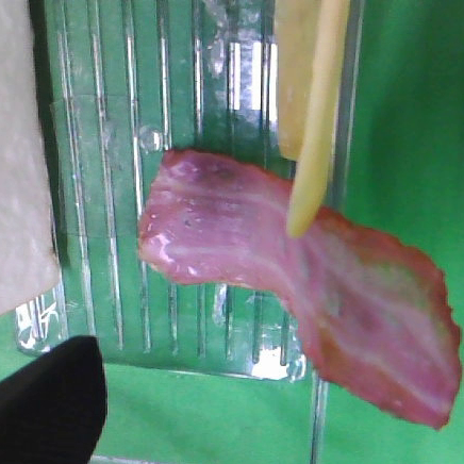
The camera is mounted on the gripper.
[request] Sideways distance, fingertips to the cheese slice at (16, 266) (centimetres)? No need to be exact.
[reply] It comes to 10 cm left.
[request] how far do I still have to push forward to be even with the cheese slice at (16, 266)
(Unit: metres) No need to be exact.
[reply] It's 0.06 m.
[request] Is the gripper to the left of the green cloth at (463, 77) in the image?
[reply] yes
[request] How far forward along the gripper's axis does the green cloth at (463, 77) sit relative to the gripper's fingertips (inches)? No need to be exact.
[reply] It's 3 in.
